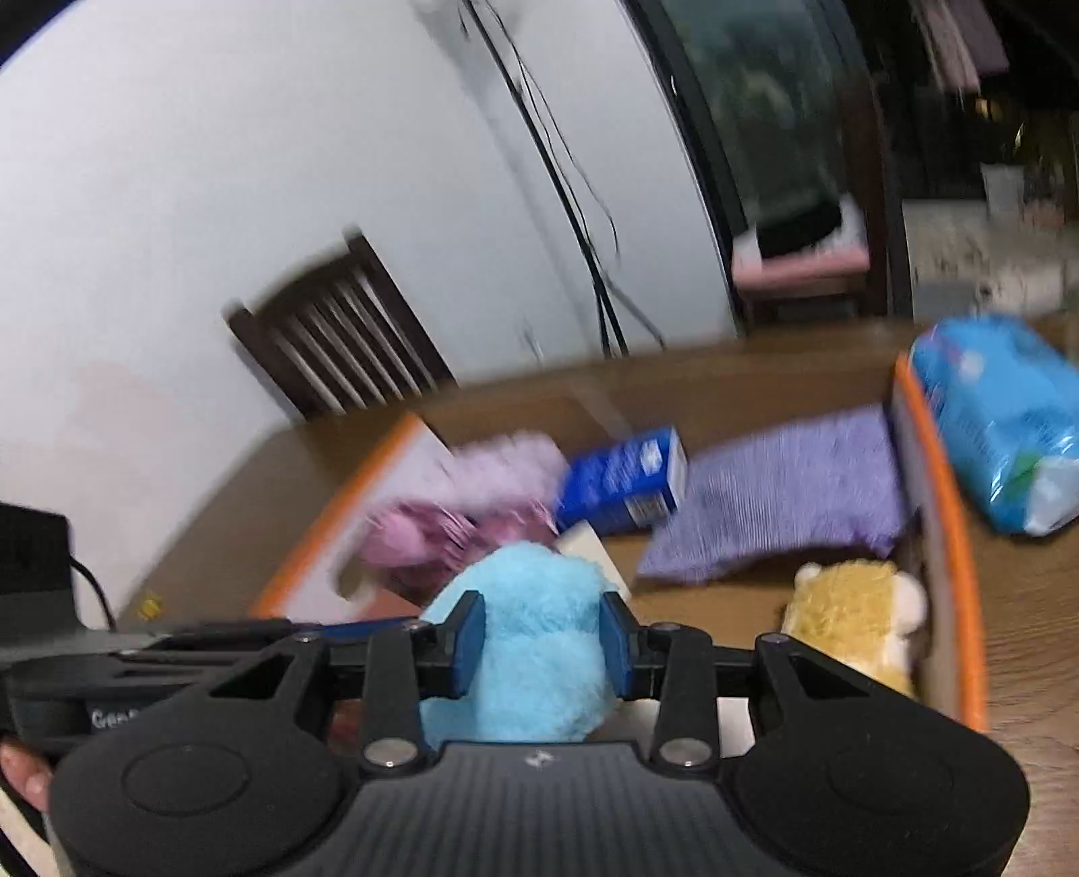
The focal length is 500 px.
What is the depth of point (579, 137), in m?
1.309
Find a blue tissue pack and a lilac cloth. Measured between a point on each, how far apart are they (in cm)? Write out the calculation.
Blue tissue pack: at (631, 485), depth: about 26.5 cm
Lilac cloth: at (800, 485), depth: about 21.1 cm
Gap across the image: about 7.2 cm
Depth gap = 26.5 - 21.1 = 5.4 cm
Total distance = sqrt(gap across the image^2 + depth gap^2) = sqrt(7.2^2 + 5.4^2) = 9.0 cm
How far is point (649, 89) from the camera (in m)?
1.150
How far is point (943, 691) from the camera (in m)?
0.106
